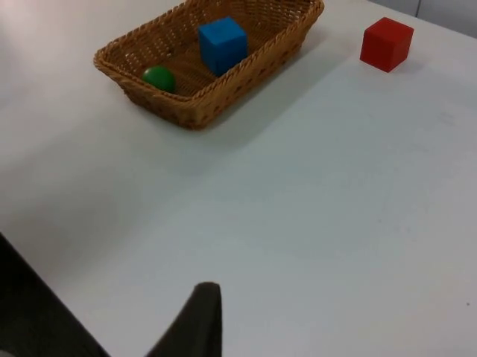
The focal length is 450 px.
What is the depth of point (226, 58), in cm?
62.5
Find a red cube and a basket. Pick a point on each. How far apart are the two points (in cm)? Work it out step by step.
Red cube: at (385, 43), depth: about 62.4 cm
Basket: at (194, 115), depth: about 55.4 cm
Gap across the image: about 27.7 cm
Depth gap = 62.4 - 55.4 = 7.0 cm
Straight-line distance = sqrt(gap across the image^2 + depth gap^2) = sqrt(27.7^2 + 7.0^2) = 28.6 cm
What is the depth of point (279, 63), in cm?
65.5
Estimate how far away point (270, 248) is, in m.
0.460
